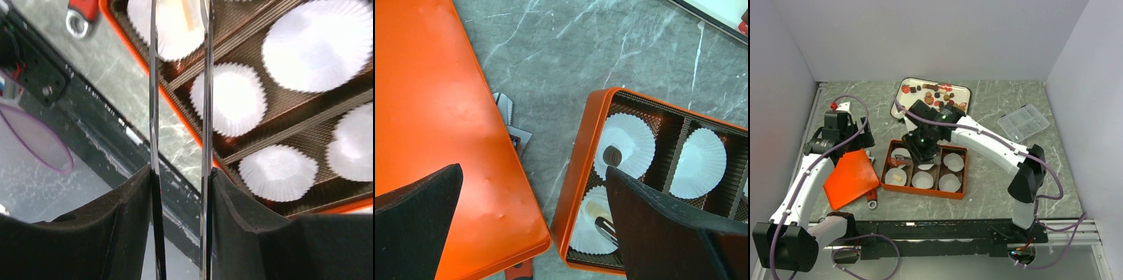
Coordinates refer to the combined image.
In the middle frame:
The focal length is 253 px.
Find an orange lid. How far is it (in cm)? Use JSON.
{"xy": [402, 117], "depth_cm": 26.8}
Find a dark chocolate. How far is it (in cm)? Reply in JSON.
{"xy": [613, 155], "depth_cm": 31.5}
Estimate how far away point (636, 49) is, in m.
0.314
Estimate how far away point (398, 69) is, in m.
0.261
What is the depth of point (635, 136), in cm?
31.2
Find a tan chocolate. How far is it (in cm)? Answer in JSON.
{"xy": [595, 207], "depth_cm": 30.6}
